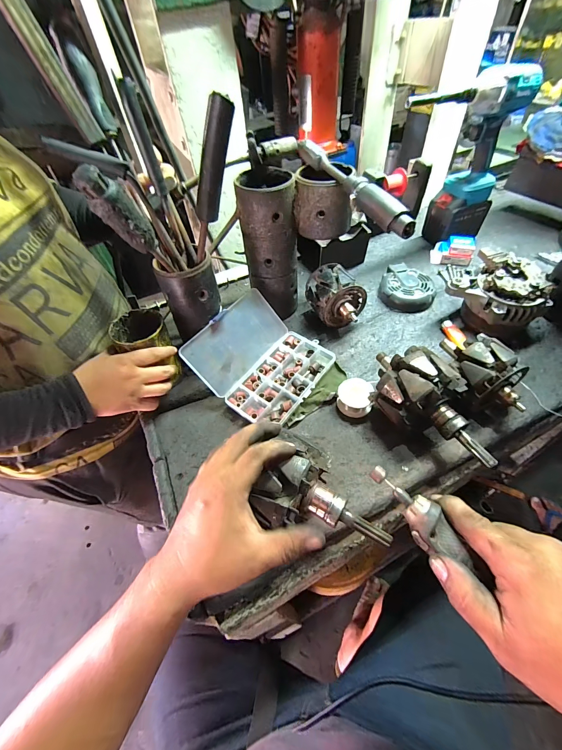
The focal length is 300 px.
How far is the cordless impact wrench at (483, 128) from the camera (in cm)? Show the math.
Edges: (477, 76), (476, 234)
True size across the view ~ 31.4 cm
Apparent size = sqrt((477 - 476)**2 + (234 - 76)**2) = 158 px
Depth = focal length * true size / apparent size = 300 * 31.4 / 158 = 59.6 cm
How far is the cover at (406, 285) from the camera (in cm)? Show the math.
Edges: (377, 291), (436, 291)
True size across the view ~ 11.6 cm
Apparent size = 436 - 377 = 59 px
Depth = focal length * true size / apparent size = 300 * 11.6 / 59 = 59.0 cm
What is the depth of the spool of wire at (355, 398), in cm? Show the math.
Edges: (355, 377), (355, 419)
True size across the view ~ 6.4 cm
Apparent size = 419 - 377 = 42 px
Depth = focal length * true size / apparent size = 300 * 6.4 / 42 = 45.7 cm
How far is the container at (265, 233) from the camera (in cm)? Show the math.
Edges: (276, 167), (282, 319)
True size across the view ~ 26.5 cm
Apparent size = sqrt((282 - 276)**2 + (319 - 167)**2) = 152 px
Depth = focal length * true size / apparent size = 300 * 26.5 / 152 = 52.3 cm
